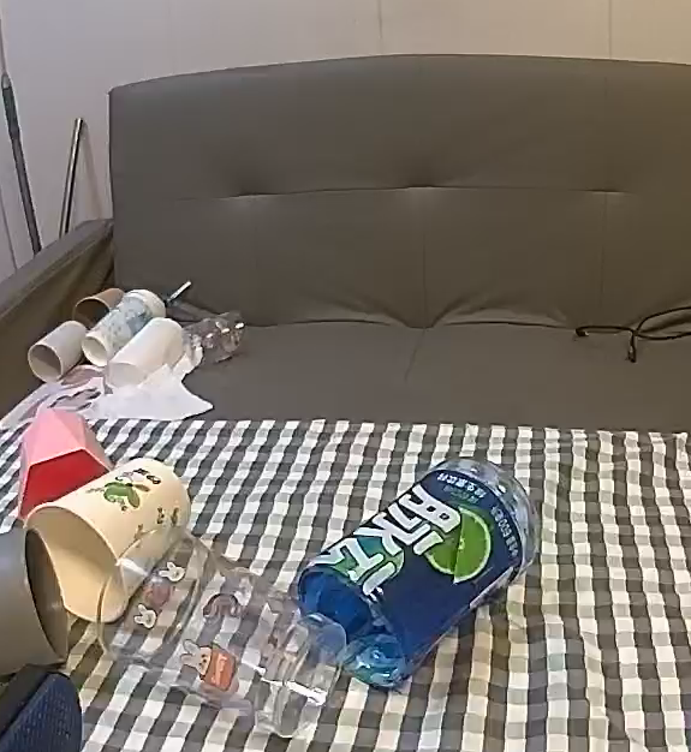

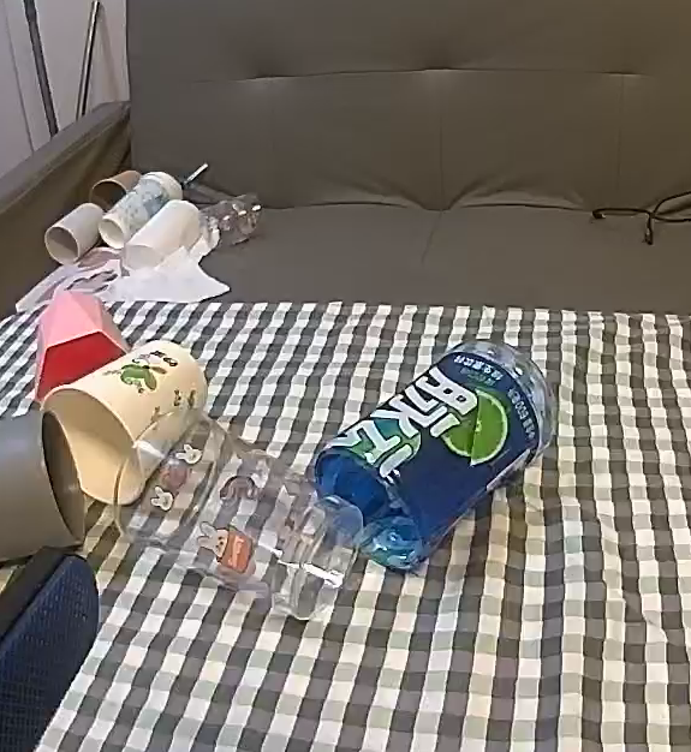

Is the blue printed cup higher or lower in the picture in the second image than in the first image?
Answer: higher
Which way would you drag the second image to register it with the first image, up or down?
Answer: down
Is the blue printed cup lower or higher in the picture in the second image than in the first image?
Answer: higher
